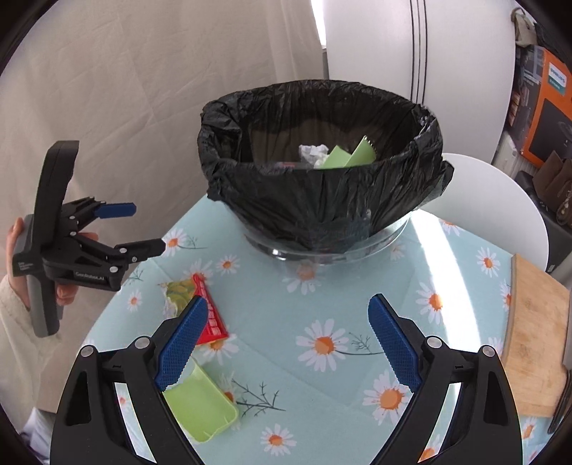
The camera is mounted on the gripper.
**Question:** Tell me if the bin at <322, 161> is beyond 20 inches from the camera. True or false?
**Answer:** False.

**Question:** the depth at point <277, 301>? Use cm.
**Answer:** Somewhere near 27.1 centimeters.

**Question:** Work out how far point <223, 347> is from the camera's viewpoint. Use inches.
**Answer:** 9.5 inches from the camera.

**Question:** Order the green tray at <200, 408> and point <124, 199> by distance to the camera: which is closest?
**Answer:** That would be the green tray at <200, 408>.

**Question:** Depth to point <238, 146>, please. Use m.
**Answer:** Point <238, 146> sits about 0.243 meters away.

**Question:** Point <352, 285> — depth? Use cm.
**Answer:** Maybe 26.6 centimeters.

